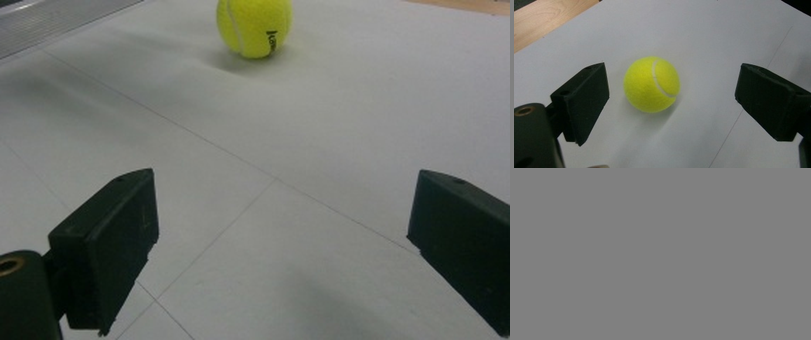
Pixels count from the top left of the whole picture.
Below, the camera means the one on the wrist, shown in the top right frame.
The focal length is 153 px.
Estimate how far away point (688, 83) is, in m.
0.23
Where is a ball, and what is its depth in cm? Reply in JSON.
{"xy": [652, 84], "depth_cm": 15.1}
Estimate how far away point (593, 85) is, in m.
0.08
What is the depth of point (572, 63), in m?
0.22
